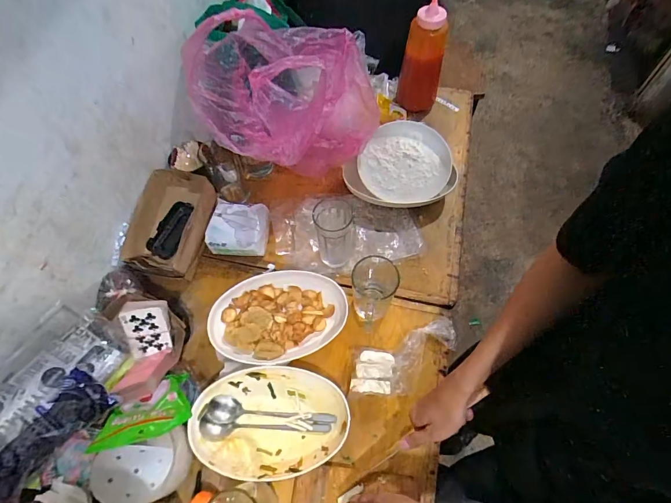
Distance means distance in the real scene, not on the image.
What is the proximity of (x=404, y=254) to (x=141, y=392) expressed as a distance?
486 millimetres

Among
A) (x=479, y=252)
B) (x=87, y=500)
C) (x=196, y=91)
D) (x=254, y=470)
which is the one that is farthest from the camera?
(x=479, y=252)

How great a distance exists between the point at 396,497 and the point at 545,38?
2.494 meters

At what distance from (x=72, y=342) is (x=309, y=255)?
0.388m

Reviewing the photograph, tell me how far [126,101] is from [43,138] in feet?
0.526

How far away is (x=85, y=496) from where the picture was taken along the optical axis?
0.441m

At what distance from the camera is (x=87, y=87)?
50.5 cm

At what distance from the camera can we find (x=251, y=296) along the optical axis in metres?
0.655

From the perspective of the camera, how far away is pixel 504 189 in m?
1.678

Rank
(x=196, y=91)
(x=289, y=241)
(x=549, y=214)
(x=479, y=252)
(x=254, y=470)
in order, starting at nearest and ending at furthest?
1. (x=254, y=470)
2. (x=196, y=91)
3. (x=289, y=241)
4. (x=479, y=252)
5. (x=549, y=214)

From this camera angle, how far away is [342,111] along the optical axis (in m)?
0.671

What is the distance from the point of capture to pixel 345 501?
515 millimetres

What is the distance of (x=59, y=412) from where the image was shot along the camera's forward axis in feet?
1.472

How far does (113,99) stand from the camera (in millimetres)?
555

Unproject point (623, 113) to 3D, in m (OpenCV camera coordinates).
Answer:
(1.239, -0.595, 1.556)

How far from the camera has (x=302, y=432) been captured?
1.852ft

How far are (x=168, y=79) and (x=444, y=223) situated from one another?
1.948 ft

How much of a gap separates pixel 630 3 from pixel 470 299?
68.89 inches

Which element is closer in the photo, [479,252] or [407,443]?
[407,443]

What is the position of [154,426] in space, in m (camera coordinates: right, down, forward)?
(-0.221, 0.213, 0.441)

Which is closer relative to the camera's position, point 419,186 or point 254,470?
point 254,470

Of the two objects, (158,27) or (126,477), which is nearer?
(126,477)

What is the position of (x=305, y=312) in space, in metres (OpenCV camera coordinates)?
(-0.054, 0.108, 0.642)
